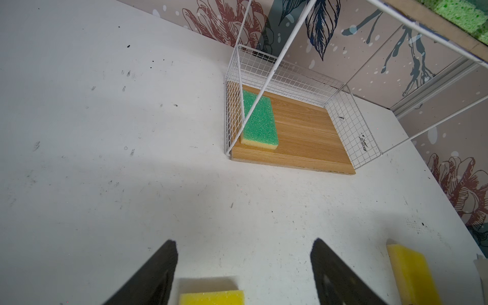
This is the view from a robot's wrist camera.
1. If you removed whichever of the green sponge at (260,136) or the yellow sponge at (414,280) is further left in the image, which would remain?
The yellow sponge
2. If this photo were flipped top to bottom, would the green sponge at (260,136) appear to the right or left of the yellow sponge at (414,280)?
Left
